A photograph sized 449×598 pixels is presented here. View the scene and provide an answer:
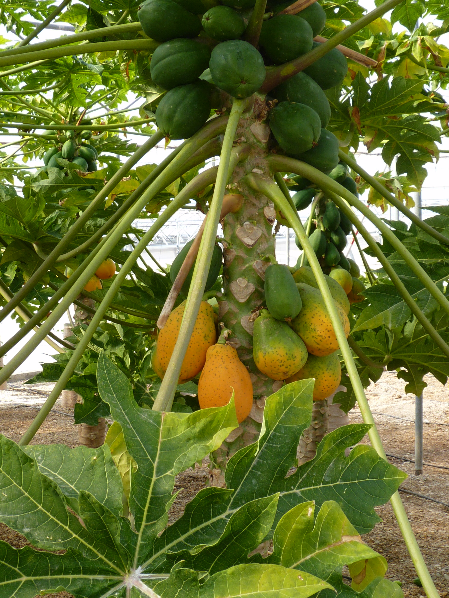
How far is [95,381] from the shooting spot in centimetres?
237

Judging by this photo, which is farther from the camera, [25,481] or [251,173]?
[251,173]

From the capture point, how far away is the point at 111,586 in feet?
2.36

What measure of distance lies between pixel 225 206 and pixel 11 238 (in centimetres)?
98

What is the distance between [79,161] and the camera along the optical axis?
382cm

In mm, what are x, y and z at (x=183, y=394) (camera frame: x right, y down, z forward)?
(-116, 269, 2003)

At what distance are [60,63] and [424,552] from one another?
2.72m

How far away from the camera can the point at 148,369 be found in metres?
2.07

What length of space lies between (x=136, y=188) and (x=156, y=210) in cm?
74

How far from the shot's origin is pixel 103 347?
248 centimetres

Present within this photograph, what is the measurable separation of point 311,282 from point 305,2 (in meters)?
0.55

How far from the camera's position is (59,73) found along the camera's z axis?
3262mm

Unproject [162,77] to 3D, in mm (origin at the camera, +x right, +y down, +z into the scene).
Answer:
(-123, -439, 1454)

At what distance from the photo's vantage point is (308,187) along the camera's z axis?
2541mm

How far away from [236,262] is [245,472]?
0.70 metres

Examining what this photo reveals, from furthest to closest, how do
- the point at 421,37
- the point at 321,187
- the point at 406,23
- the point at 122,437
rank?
the point at 421,37 > the point at 406,23 > the point at 321,187 > the point at 122,437

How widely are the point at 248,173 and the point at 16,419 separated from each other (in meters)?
6.02

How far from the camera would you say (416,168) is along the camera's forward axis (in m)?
2.35

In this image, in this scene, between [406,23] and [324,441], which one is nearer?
[324,441]

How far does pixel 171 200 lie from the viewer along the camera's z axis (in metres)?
2.15

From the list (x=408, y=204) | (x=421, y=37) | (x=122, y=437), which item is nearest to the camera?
(x=122, y=437)

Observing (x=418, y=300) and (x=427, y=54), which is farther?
(x=427, y=54)

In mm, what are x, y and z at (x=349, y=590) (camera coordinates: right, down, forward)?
(124, 289, 705)
